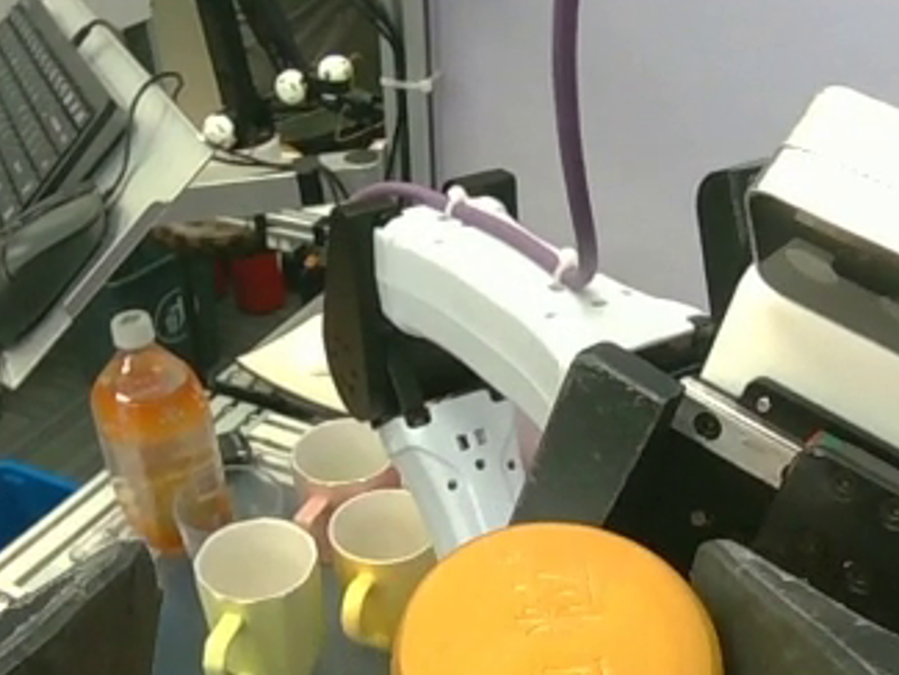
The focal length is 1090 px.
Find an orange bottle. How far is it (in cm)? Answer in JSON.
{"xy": [147, 402], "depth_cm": 83.5}
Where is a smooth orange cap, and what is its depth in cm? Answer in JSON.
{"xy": [560, 659], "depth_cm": 12.3}
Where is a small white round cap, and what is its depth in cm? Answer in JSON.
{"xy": [128, 327], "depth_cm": 83.2}
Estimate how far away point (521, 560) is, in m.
0.134
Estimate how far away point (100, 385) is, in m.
0.856
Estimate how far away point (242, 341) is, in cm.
255.9
